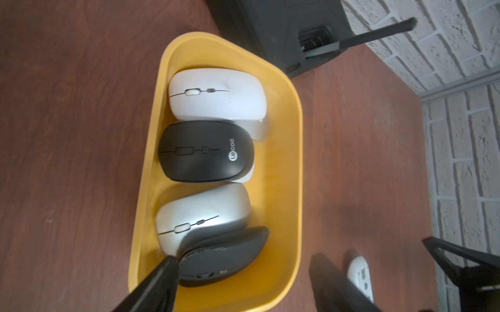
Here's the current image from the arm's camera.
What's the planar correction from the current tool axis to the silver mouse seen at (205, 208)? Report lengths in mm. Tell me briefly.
You'd move 44 mm left and 39 mm down.
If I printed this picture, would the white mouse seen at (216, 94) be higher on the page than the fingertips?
Yes.
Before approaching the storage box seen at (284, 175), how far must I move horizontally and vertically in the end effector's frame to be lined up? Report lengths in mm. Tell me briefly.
Go 49 mm right and 31 mm down.
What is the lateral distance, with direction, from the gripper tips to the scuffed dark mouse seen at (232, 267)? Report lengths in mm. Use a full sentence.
The left/right displacement of the scuffed dark mouse seen at (232, 267) relative to the tool tip is 14 mm left.
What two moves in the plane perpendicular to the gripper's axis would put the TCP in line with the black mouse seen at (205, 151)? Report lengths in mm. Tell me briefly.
Shift 38 mm left and 21 mm up.
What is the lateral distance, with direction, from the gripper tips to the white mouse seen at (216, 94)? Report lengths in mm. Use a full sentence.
The left/right displacement of the white mouse seen at (216, 94) relative to the tool tip is 31 mm left.
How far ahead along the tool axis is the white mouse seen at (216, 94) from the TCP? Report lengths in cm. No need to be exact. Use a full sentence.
Looking down the gripper's axis, the fingertips are behind the white mouse seen at (216, 94) by 13 cm.
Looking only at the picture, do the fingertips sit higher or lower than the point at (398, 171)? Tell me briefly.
In the picture, the fingertips appear lower than the point at (398, 171).
